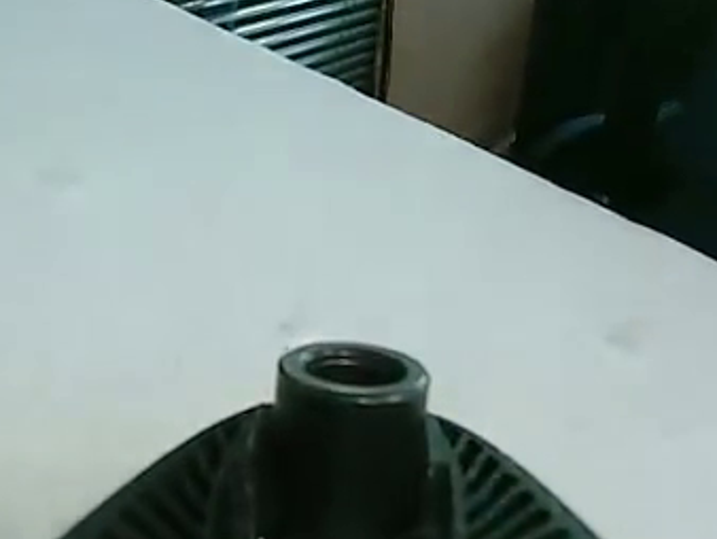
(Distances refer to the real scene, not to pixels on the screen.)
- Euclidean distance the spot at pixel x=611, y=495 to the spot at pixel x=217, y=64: 0.352 m.
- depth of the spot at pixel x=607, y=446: 0.343 m.
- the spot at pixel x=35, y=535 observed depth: 0.269 m.
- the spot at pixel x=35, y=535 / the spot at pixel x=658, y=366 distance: 0.250 m.
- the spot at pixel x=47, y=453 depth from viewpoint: 0.294 m.
